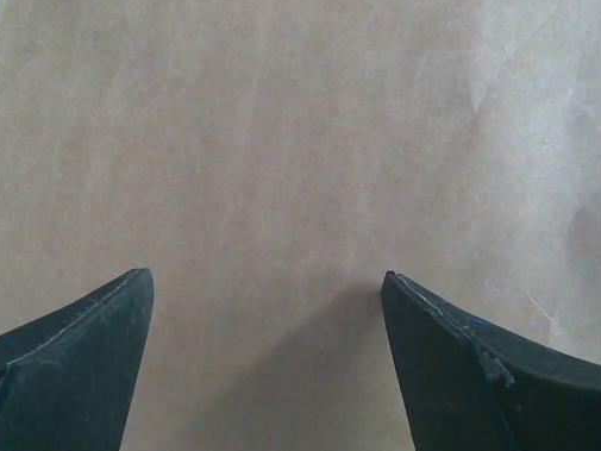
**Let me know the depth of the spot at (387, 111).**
Relative to the camera, the spot at (387, 111) sits at a depth of 6.7 inches.

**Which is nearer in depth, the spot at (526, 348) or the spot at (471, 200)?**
Of the spot at (526, 348) and the spot at (471, 200), the lower depth value goes to the spot at (526, 348).

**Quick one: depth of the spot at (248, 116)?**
The spot at (248, 116) appears at a camera distance of 6.7 inches.

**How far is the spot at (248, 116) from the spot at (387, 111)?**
Between the spot at (248, 116) and the spot at (387, 111), the distance is 2.0 inches.

